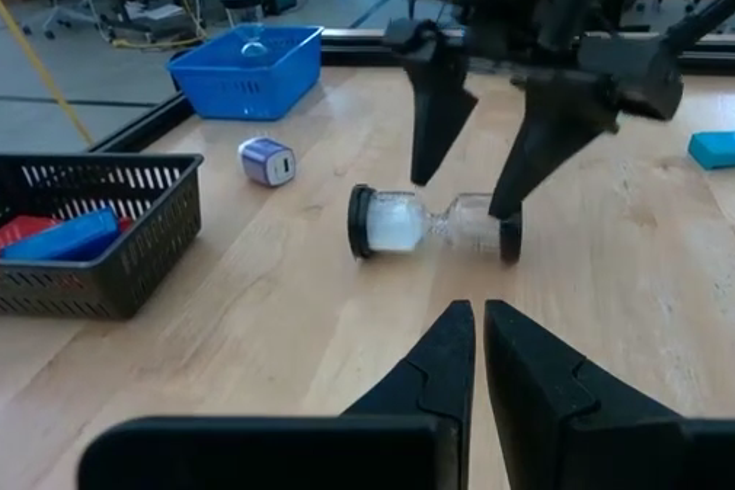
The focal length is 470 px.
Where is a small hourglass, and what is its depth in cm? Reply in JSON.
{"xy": [392, 223], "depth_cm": 28.0}
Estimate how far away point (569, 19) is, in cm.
22.6
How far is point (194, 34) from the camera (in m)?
3.48
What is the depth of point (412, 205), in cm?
28.4
